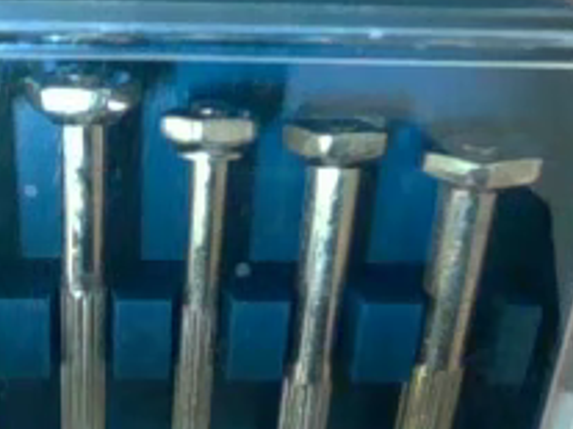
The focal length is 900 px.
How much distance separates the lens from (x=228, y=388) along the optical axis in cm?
7.0

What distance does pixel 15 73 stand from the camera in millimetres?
61

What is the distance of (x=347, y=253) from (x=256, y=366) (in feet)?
0.04

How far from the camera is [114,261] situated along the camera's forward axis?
2.62 inches

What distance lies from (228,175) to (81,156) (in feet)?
0.04

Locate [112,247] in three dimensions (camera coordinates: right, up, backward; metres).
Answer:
(-0.013, -0.002, -0.066)

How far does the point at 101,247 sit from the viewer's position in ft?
0.21

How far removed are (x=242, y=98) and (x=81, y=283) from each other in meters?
0.02

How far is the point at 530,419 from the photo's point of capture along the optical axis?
7.4 centimetres

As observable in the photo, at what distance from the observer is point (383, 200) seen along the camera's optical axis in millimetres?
69

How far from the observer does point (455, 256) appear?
0.07m

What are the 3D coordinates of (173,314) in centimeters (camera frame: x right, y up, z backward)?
(-0.9, -0.7, -6.7)

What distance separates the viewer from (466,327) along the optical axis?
7.1cm

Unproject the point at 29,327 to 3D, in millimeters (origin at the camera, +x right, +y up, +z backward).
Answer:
(-19, -8, -65)

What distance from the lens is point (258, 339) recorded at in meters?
0.07

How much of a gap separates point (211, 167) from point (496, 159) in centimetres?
2.0
